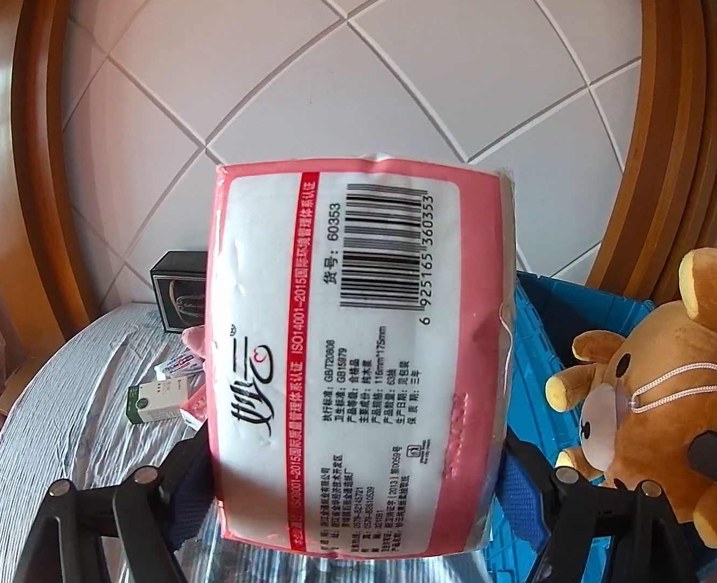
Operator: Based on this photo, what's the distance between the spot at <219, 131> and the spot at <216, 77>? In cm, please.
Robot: 13 cm
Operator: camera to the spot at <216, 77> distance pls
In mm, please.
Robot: 571 mm
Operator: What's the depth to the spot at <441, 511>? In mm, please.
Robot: 74 mm
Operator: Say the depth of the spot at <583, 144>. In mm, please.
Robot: 643 mm
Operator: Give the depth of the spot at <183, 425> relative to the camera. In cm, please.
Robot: 53 cm
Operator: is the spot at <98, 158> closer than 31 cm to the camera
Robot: no
